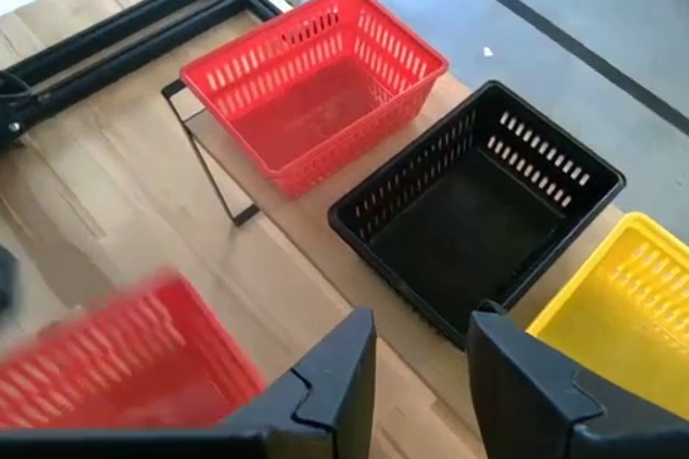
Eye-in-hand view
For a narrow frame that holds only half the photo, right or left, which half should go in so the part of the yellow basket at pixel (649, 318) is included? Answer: right
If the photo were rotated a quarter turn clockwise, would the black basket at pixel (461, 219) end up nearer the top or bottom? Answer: bottom
